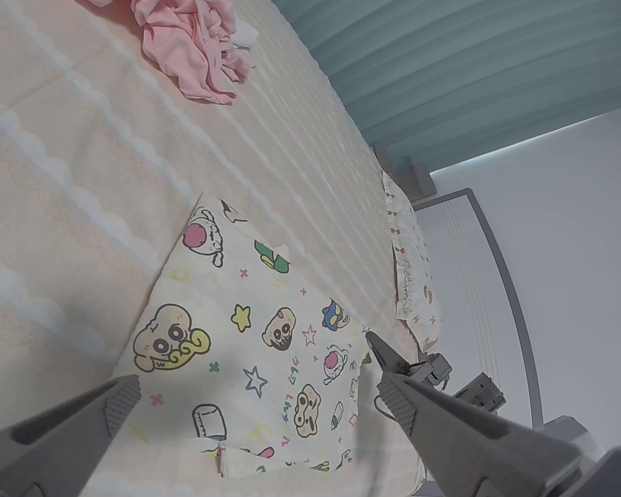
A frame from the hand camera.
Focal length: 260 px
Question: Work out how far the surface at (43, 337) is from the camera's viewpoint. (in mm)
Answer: It's about 91 mm away.

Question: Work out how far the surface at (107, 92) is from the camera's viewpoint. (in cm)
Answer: I'd say 16 cm.

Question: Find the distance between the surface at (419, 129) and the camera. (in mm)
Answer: 1547 mm from the camera.

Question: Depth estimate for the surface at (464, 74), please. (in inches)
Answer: Roughly 49 in from the viewpoint.

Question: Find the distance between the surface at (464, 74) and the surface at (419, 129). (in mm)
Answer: I get 438 mm.

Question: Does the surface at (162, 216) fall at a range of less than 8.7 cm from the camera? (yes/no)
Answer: no

